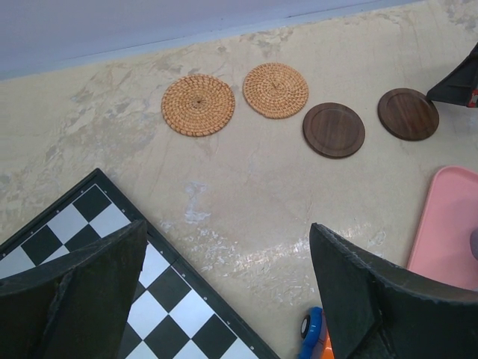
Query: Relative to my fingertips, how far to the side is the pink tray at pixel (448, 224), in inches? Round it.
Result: right 11in
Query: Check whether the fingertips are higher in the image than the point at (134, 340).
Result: yes
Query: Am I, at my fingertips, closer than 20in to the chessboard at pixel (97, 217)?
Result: yes
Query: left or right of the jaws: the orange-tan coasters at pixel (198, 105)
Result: left
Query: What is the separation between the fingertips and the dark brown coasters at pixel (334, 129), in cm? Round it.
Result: 32cm
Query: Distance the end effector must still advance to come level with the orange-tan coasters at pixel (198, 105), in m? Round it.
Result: 0.29m
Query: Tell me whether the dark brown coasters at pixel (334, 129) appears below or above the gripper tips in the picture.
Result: above
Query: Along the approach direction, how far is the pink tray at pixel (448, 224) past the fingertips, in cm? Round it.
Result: 13cm
